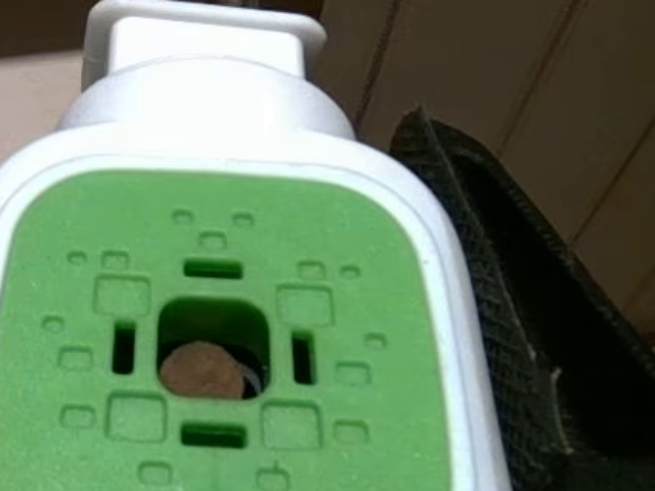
**Compute the depth of point (x=28, y=9) in camera coordinates. Give it in inches. Roughly is fine. Spell it out.**
eleven inches

**What is the distance between the camera and point (x=399, y=471)? Give it in inches. Roughly is fine. Spell it out.**
three inches

**How far from the camera would you say point (x=467, y=281) is? Give it in inches. Roughly is fine. Spell it out.**
three inches

**I'm checking: point (x=453, y=477) further than 2 inches from the camera?**
yes

